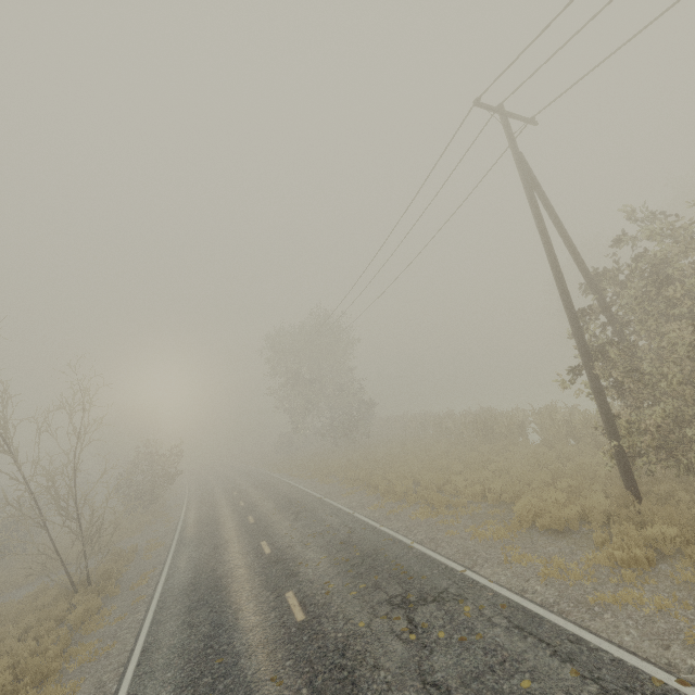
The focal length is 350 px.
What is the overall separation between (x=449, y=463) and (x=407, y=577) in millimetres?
10226

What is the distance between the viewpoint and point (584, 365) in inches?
376

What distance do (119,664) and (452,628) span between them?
808cm

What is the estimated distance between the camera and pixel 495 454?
57.3ft

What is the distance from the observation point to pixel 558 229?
35.3 ft

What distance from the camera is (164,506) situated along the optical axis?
1210 inches

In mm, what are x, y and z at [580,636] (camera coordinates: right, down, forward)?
(3603, 4476, 5375)

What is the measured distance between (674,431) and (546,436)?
901 centimetres

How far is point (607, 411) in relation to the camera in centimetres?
922

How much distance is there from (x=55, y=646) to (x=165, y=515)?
60.2 ft

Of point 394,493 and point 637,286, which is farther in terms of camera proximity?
point 394,493

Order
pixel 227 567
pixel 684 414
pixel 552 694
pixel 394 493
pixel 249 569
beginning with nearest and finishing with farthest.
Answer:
pixel 552 694 → pixel 684 414 → pixel 249 569 → pixel 227 567 → pixel 394 493

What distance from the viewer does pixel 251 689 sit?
19.8 ft

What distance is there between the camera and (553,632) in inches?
220

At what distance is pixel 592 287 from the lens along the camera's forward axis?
1071cm

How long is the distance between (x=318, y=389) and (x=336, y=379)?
445 cm

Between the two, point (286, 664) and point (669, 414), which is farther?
point (669, 414)

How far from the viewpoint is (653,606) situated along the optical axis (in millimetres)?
5773

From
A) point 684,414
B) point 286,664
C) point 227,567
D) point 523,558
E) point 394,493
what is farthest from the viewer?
point 394,493

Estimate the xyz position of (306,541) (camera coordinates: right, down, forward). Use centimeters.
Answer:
(-144, 685, 1227)

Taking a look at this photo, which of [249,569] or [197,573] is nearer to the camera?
[249,569]

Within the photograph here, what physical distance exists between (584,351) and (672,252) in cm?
335

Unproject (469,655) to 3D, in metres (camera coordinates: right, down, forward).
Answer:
(1.93, 4.87, 5.50)
